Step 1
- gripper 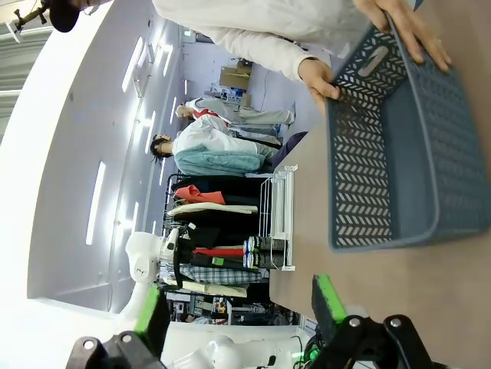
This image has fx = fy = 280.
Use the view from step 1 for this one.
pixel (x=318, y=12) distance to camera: 52.1 centimeters.
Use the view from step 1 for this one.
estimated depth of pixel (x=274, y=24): 56.7 centimeters.
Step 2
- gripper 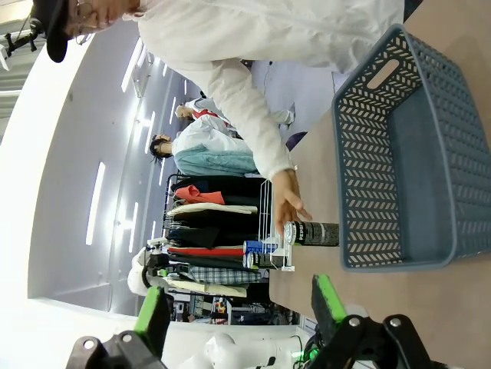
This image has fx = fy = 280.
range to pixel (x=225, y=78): 64.7 centimeters.
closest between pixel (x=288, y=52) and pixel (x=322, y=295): Pixel (x=322, y=295).
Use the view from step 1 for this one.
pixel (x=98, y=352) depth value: 7.9 centimeters.
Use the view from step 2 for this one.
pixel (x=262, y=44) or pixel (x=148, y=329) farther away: Pixel (x=262, y=44).
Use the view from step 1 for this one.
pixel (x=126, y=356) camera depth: 7.9 centimeters.
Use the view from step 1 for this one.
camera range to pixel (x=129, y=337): 8.7 centimeters.
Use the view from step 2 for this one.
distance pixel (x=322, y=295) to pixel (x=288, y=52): 61.8 centimeters.
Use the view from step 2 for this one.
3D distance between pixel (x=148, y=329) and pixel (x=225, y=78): 64.3 centimeters.
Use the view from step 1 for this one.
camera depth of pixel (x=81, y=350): 7.8 centimeters.
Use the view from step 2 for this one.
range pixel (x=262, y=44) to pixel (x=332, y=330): 61.1 centimeters.
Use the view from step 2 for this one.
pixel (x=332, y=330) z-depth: 9.9 centimeters.
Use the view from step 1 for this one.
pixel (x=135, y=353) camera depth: 7.9 centimeters.
